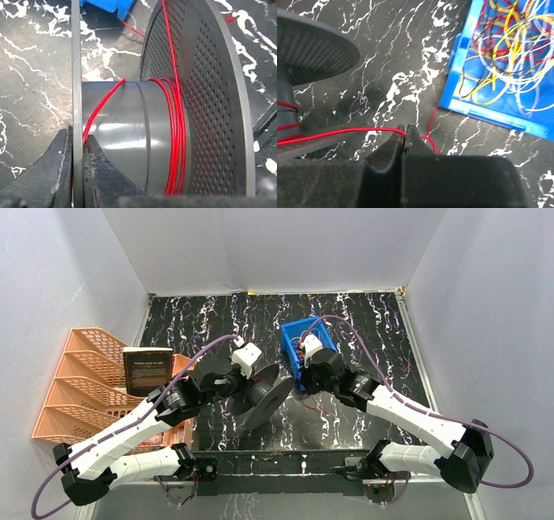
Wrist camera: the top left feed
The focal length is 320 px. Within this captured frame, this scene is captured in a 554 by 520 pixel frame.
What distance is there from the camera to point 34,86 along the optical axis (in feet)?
1.259

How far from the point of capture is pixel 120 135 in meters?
0.167

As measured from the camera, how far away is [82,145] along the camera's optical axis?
11.2 centimetres

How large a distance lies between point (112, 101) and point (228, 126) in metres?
0.064

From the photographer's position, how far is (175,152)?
0.168m

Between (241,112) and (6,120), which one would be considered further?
(6,120)

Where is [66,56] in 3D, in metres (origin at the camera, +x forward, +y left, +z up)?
(0.397, 0.092, 0.060)

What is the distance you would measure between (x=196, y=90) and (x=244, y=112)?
3.8 centimetres

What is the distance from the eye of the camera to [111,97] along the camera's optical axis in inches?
6.97

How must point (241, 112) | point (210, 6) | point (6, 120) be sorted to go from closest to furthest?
1. point (241, 112)
2. point (210, 6)
3. point (6, 120)

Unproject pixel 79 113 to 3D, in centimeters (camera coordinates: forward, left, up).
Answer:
(11.6, 2.2, -0.4)

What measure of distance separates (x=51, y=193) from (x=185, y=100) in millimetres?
113

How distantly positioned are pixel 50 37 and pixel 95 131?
0.881 feet

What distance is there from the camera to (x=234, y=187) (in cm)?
13.4

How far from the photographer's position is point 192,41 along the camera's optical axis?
165 millimetres

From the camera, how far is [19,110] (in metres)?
0.376

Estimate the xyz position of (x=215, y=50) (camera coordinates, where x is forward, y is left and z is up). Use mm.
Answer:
(145, -33, 23)

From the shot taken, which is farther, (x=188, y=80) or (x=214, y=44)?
(x=188, y=80)

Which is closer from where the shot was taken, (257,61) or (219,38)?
(219,38)

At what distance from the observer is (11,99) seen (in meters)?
0.376

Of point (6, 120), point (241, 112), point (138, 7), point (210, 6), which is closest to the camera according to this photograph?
point (241, 112)

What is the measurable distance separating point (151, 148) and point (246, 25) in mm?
328
